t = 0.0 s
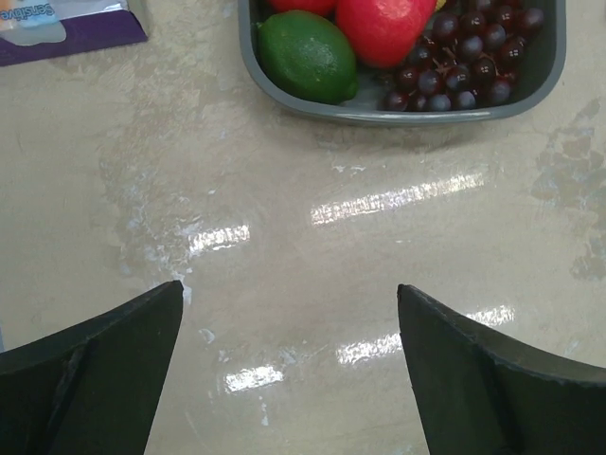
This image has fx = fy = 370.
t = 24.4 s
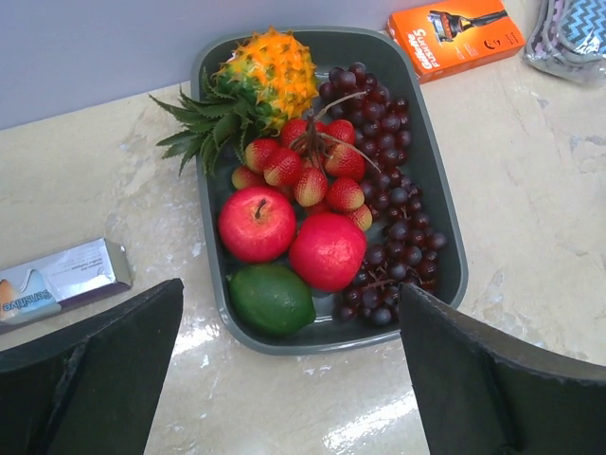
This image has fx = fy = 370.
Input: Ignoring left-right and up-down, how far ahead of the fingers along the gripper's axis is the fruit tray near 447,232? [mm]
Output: about 177 mm
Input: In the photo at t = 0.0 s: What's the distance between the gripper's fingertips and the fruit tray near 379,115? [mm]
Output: about 176 mm
